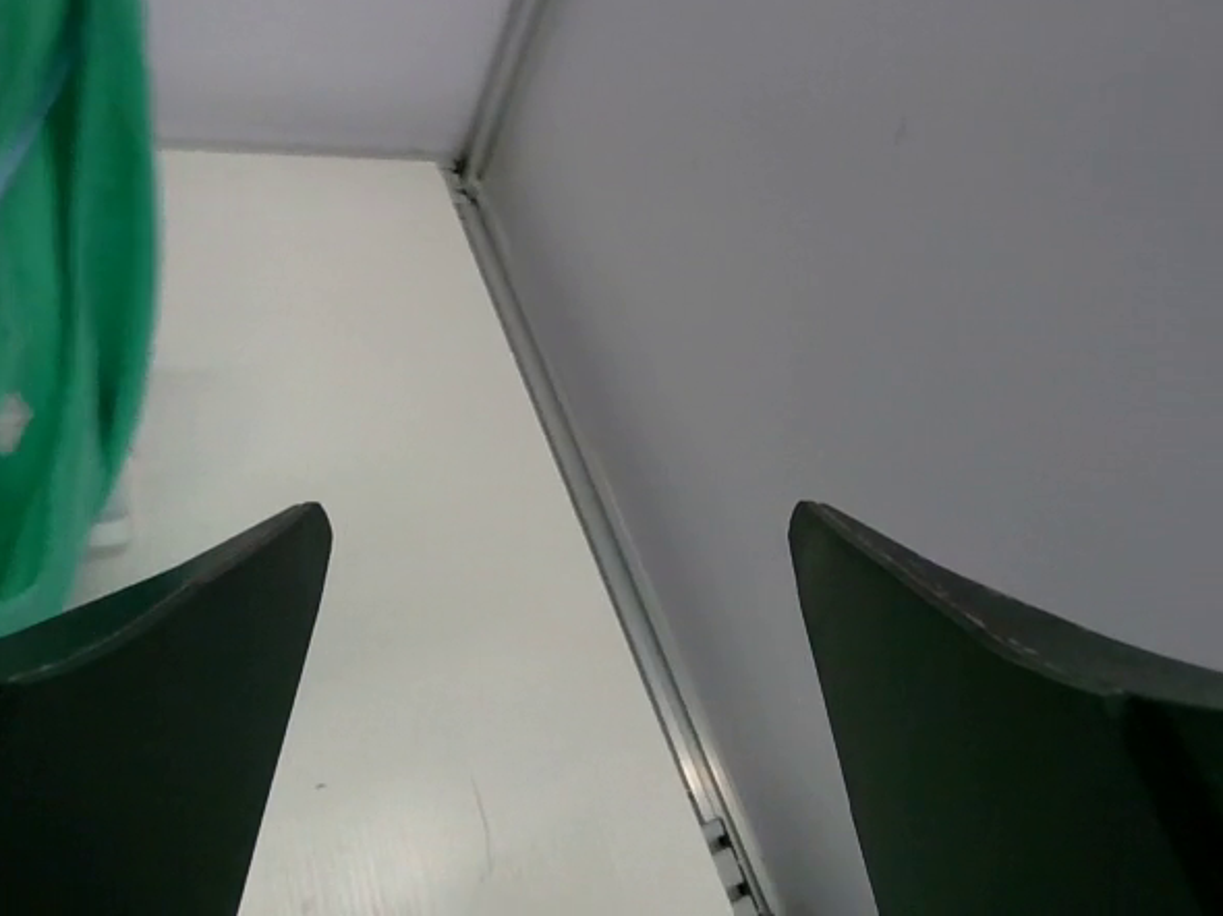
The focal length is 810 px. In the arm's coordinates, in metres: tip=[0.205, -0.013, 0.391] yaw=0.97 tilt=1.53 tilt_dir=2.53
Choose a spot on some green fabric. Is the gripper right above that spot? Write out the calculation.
Green fabric: at (59, 3)
Going straight down, the gripper lands at: (325, 859)
Error right in the picture ≈ -0.157 m
Error up in the picture ≈ 0.195 m
Picture right, in the arm's axes = (cos(yaw), sin(yaw)) = (cos(0.97), sin(0.97)) = (0.565, 0.825)
Picture up, in the arm's axes = (-sin(yaw), cos(yaw)) = (-0.825, 0.565)
Move = error right × picture right + error up × picture up = -0.157 × (0.565, 0.825) + 0.195 × (-0.825, 0.565) = (-0.250, -0.019) m
Goal = tip + move = (0.205, -0.013) + (-0.250, -0.019) = (-0.045, -0.032) m
Length of the move = √((-0.250)² + (-0.019)²) = 0.251 m
Lined up (within 0.02 m)? 0.251 ≥ 0.02, so no
